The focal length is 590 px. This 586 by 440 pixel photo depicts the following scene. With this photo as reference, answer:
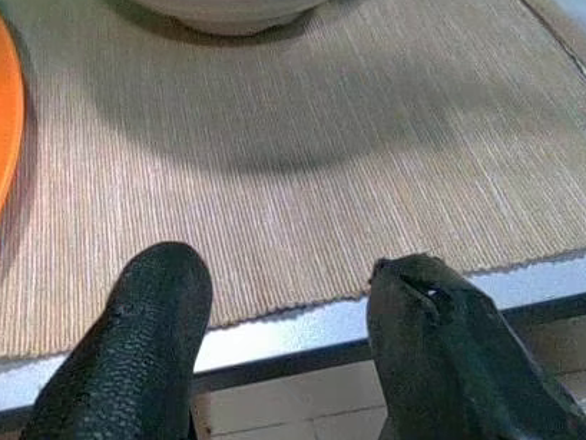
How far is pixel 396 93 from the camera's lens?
211 mm

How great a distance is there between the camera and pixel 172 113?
8.14 inches

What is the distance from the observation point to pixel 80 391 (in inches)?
2.40

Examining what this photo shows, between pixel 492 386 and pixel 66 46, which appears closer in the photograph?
pixel 492 386

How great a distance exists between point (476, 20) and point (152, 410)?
0.713ft

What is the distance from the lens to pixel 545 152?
19.6cm

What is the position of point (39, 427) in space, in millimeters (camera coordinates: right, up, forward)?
(-27, -22, 59)

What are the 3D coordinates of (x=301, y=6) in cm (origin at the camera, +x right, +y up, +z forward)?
(0.3, 7.3, 20.0)

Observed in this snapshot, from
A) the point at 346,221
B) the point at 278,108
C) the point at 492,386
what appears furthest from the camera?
the point at 278,108

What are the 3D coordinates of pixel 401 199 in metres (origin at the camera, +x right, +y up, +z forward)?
(0.033, 0.006, 0.185)

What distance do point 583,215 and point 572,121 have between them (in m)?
0.039

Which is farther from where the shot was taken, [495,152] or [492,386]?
[495,152]

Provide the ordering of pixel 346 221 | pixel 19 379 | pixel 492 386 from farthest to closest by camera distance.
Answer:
pixel 346 221 → pixel 19 379 → pixel 492 386

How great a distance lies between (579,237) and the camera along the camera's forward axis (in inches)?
7.00

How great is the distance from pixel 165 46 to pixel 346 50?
70mm

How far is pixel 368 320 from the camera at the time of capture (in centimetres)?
10.6

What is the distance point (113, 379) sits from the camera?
63 millimetres

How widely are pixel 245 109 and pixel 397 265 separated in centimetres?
12.7

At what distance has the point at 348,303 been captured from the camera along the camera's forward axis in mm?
166

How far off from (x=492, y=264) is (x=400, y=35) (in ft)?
0.338

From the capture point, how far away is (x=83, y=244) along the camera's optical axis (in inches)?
6.96

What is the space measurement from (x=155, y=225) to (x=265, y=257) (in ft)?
0.120

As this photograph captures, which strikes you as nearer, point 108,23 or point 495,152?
point 495,152
